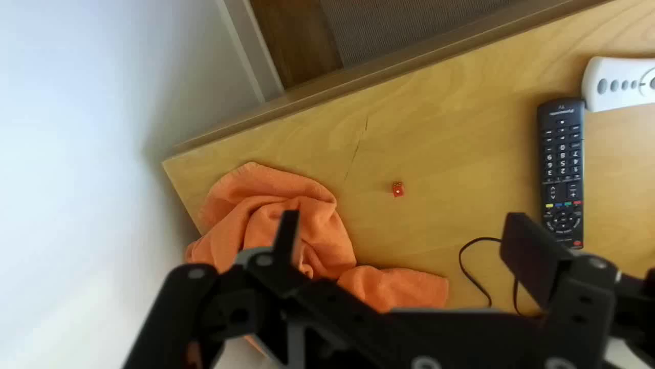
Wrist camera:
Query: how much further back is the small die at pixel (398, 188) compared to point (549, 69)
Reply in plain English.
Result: Approximately 9.4 cm.
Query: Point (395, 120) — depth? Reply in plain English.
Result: Somewhere near 51.1 cm.
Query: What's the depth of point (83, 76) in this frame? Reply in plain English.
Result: I'd say 53.5 cm.
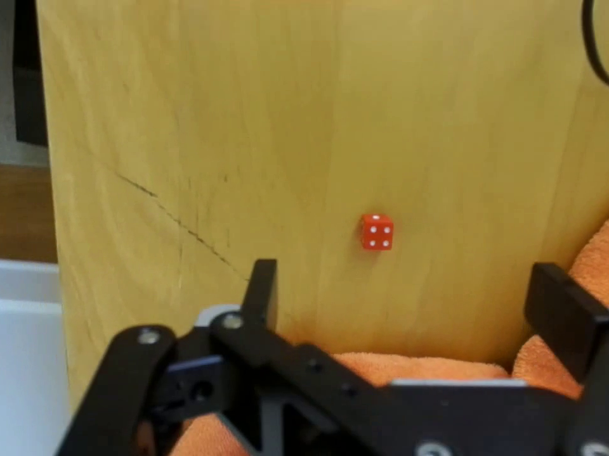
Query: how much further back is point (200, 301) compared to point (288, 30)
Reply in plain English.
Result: Approximately 4.1 cm.
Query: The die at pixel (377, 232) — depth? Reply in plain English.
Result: Somewhere near 25.0 cm.
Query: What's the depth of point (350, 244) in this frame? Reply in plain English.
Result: I'd say 26.0 cm.
